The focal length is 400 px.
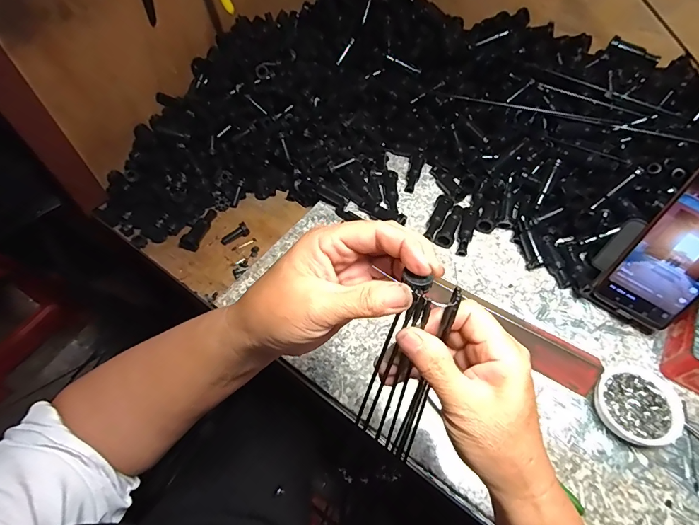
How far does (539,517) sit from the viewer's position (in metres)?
0.228

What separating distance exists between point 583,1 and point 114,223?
728mm

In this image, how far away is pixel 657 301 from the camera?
0.422 meters

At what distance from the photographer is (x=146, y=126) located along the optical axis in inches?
21.92

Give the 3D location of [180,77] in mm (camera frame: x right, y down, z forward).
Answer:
(-241, -264, 567)

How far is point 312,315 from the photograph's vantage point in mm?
223

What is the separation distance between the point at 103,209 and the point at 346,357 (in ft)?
1.375

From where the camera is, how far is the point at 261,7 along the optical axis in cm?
64.8

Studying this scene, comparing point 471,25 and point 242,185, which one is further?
point 471,25

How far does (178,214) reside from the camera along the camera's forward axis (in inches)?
21.91

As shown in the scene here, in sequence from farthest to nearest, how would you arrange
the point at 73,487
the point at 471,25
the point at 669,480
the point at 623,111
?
the point at 471,25 → the point at 623,111 → the point at 669,480 → the point at 73,487

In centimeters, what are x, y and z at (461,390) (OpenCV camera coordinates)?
(6.6, 7.5, 23.2)

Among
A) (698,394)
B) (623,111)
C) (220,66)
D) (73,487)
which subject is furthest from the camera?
(220,66)

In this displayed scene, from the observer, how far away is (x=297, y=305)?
22.6 cm

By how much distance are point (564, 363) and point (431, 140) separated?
365 millimetres

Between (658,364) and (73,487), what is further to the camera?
(658,364)

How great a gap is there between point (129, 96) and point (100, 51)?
66 mm

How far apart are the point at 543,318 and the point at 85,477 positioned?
1.495 feet

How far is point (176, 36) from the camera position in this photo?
21.03 inches

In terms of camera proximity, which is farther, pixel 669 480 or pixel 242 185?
pixel 242 185

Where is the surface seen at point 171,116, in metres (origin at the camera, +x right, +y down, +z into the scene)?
(-0.254, -0.208, 0.567)

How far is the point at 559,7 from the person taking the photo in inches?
22.72

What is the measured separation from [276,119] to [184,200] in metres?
0.176
